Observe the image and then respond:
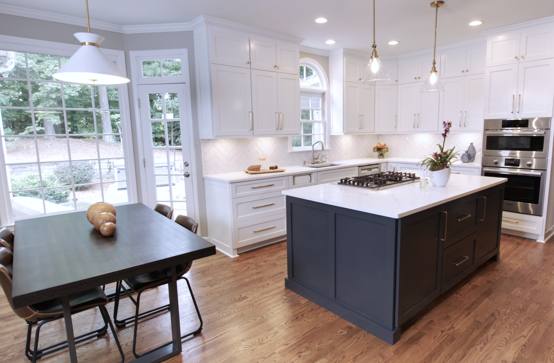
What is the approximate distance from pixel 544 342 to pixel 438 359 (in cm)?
79

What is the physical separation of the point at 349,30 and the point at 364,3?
35.1 inches

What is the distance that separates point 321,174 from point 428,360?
2779 millimetres

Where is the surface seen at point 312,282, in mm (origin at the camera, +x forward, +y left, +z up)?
(2706, -309, -857)

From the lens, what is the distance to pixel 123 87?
3894mm

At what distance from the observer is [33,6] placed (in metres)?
3.27

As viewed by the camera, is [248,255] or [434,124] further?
[434,124]

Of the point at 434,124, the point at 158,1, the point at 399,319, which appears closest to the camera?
the point at 399,319

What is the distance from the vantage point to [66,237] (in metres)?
2.26

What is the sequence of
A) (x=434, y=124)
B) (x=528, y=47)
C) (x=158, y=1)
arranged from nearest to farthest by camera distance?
(x=158, y=1) < (x=528, y=47) < (x=434, y=124)

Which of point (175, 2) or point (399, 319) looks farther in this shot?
point (175, 2)

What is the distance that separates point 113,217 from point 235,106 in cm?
209

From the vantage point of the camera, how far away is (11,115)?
11.3 feet

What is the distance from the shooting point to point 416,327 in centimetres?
230

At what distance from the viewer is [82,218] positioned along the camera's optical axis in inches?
109

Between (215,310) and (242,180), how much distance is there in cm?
150

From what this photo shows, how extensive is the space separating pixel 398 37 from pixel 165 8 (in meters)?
3.00

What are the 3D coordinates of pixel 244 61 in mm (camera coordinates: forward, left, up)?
(3943, 391, 1468)

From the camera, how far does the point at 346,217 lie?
90.5 inches

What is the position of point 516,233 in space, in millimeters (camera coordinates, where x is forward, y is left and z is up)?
(4106, -3203, -689)

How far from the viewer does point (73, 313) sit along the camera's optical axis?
1868 millimetres

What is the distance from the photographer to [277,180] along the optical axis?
407 cm

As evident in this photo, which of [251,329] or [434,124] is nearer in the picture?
[251,329]
